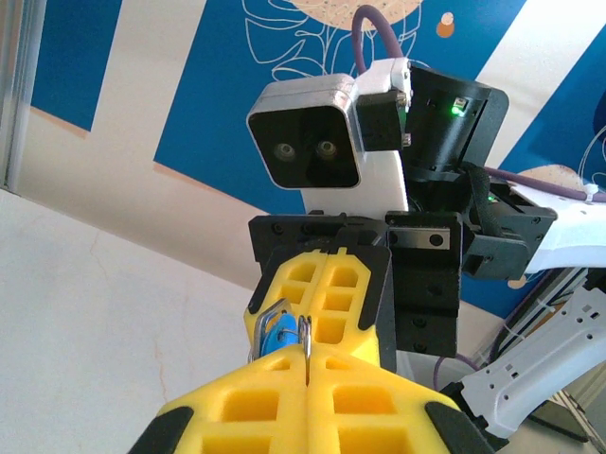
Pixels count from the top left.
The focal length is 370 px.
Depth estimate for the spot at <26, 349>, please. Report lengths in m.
From the viewpoint of this photo, the spot at <26, 349> is 0.411 meters away.
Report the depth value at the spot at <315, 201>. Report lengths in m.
The distance from the camera to the spot at <315, 201> is 0.189 meters.
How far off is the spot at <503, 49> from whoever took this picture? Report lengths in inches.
Relative to the camera, the spot at <503, 49> sits at a depth of 22.3 inches.
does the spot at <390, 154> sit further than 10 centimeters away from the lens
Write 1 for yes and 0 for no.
1
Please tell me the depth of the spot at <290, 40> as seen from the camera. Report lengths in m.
The spot at <290, 40> appears at a camera distance of 0.563 meters.
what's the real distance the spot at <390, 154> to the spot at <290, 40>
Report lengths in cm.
The direct distance between the spot at <390, 154> and the spot at <290, 40> works out to 48.0 centimeters.
